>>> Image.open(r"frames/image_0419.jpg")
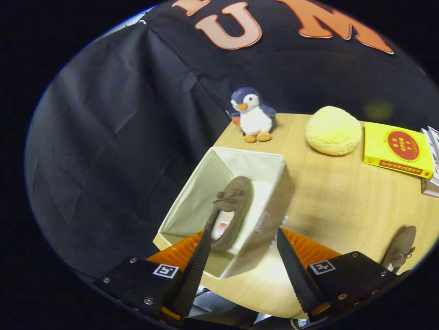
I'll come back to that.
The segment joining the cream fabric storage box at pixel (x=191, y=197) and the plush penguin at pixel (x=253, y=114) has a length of 36.4 cm.
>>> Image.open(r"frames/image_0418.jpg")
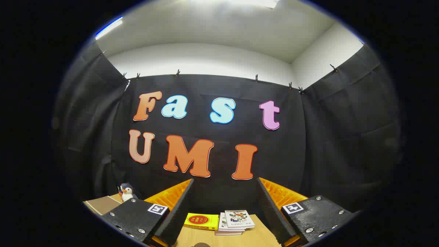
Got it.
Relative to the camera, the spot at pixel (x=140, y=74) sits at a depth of 128.7 cm.
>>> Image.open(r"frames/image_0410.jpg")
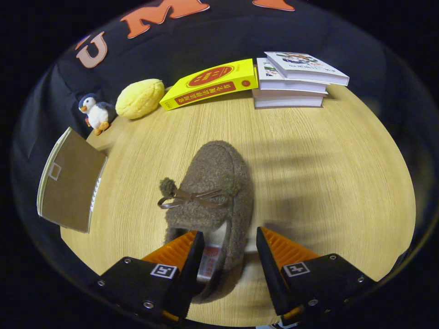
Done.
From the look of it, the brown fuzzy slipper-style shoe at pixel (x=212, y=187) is 14.7 cm from the camera.
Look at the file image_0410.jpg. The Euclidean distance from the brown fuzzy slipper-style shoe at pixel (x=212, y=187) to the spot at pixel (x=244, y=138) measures 14.2 cm.
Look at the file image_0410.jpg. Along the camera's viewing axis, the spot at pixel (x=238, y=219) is 13.6 cm out.
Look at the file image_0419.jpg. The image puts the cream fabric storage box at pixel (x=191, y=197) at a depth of 35.4 cm.
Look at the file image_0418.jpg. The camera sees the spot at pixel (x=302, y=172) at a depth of 74.0 cm.
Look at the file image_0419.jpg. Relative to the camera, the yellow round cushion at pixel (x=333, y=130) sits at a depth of 29.0 cm.
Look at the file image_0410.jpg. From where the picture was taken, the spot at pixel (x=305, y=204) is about 16.6 cm away.
